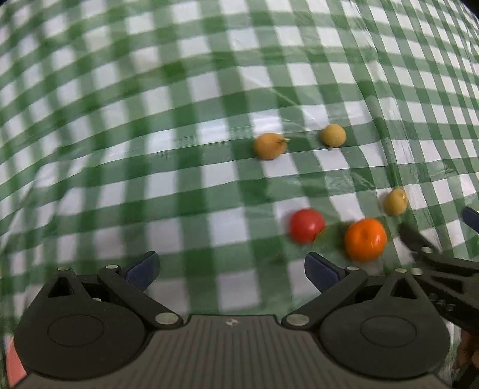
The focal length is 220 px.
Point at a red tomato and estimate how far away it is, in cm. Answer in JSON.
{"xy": [306, 229], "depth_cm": 17.5}
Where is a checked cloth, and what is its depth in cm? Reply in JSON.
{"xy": [149, 120], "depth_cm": 24.9}
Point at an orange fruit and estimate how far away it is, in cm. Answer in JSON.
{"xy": [365, 239], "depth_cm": 15.8}
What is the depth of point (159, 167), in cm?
22.9
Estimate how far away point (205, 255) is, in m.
0.19
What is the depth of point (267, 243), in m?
0.19
